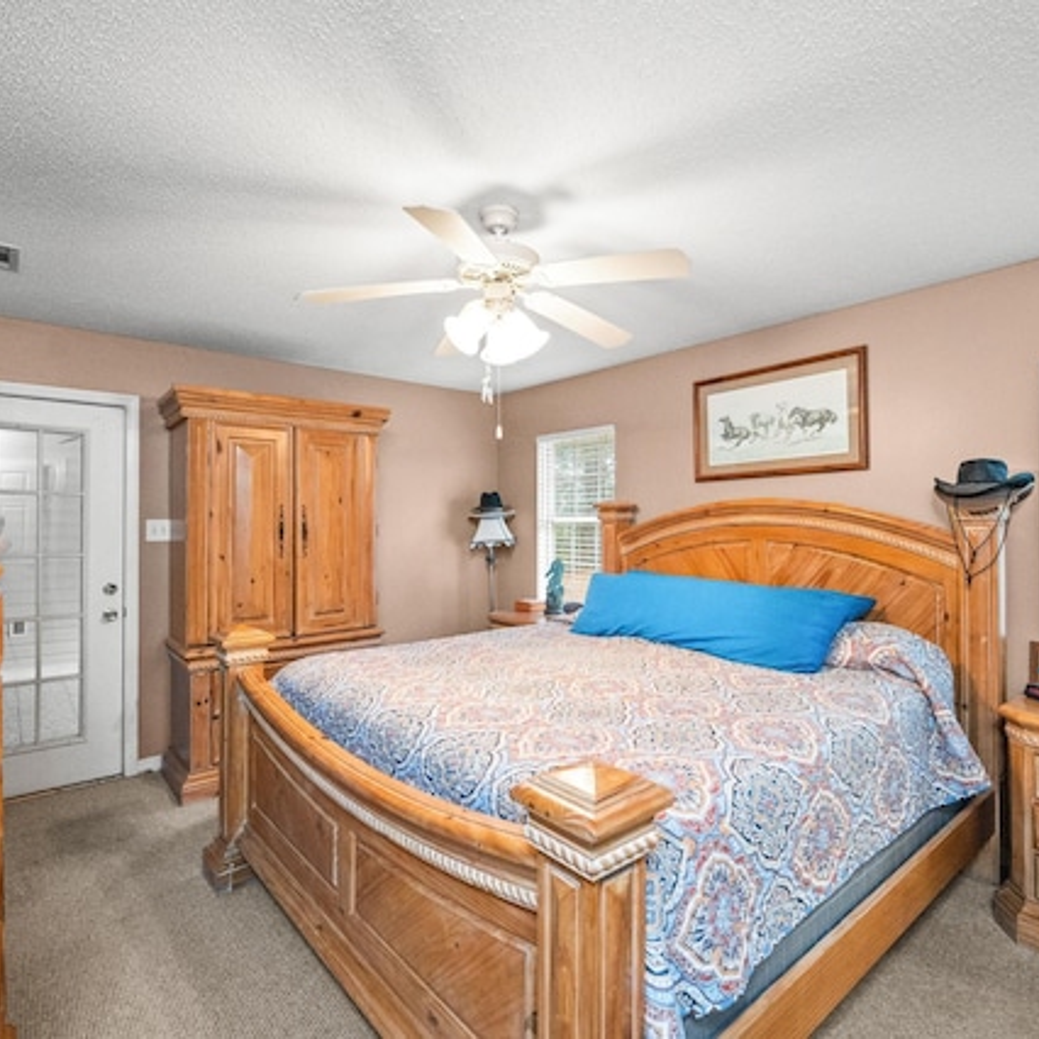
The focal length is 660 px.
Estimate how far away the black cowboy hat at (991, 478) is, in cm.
256.1
